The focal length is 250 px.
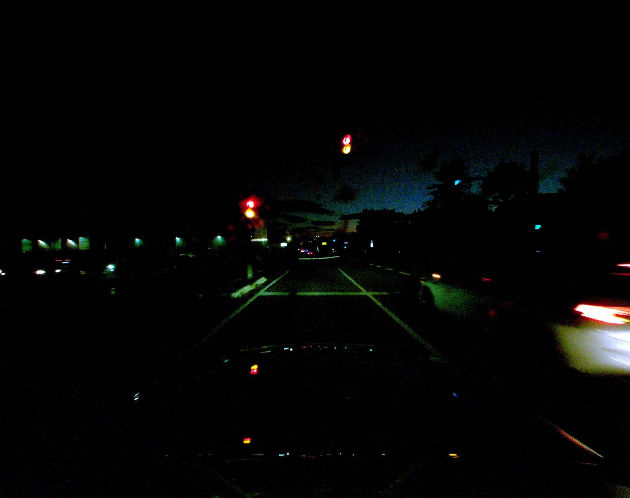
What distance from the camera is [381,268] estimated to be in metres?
18.5

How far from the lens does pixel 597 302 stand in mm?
2486

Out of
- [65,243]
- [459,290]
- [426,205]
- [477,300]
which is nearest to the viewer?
[477,300]

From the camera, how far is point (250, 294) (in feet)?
26.8

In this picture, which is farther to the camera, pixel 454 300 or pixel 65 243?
pixel 65 243

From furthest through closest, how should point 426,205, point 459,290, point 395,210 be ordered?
point 395,210 > point 426,205 > point 459,290

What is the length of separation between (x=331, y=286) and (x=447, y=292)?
5.55 metres

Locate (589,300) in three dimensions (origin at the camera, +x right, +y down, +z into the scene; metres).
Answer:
(2.76, 0.52, 2.53)

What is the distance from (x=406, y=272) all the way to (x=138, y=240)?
75.0 metres

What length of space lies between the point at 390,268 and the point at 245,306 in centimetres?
1402

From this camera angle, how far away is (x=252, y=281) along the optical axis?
1045 centimetres

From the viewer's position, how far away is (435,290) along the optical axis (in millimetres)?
5236

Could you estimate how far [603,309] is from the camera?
244 centimetres

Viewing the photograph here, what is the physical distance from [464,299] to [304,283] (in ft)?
23.4

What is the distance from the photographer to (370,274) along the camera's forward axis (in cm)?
1417

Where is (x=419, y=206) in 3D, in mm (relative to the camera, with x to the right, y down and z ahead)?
(15133, -6074, 36324)

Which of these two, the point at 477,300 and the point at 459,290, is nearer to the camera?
the point at 477,300

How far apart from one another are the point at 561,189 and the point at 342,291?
21002mm

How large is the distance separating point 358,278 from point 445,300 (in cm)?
797

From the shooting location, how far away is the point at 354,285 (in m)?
10.1

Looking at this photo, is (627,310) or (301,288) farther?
(301,288)

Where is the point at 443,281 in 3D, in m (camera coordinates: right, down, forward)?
(2.55, 0.65, 4.99)

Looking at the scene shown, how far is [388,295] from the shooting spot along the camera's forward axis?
797 cm
